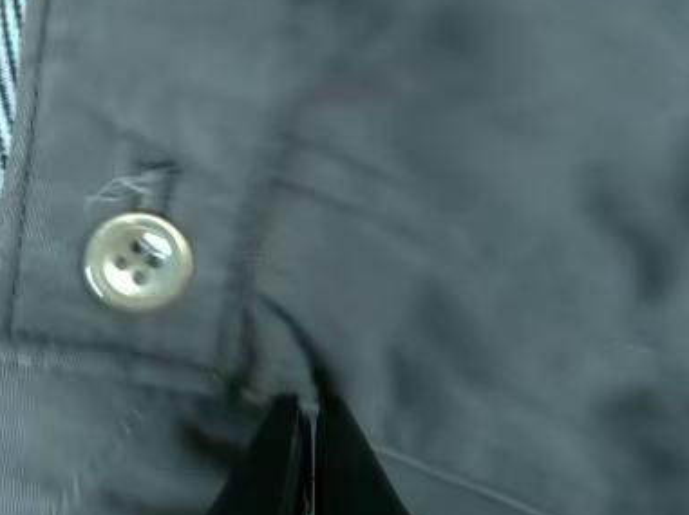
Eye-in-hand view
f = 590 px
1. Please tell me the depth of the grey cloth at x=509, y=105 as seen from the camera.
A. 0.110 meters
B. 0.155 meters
A. 0.110 meters
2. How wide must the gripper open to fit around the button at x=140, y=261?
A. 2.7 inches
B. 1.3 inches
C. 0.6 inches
C. 0.6 inches
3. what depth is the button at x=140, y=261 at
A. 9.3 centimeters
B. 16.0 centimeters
A. 9.3 centimeters
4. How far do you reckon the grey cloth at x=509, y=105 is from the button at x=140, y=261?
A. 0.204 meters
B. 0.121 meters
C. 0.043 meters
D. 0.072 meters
D. 0.072 meters
